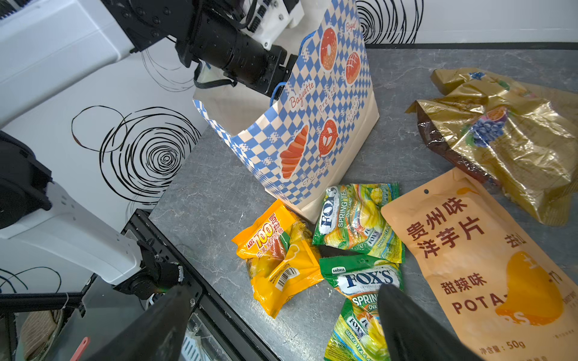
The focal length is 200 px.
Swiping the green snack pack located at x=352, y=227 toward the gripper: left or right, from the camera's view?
left
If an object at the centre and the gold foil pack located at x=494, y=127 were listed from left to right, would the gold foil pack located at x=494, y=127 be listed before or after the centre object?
after
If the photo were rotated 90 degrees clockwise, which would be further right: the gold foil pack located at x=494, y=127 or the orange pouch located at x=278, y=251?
the gold foil pack
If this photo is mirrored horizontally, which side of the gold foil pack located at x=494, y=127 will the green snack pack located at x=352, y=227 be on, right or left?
right
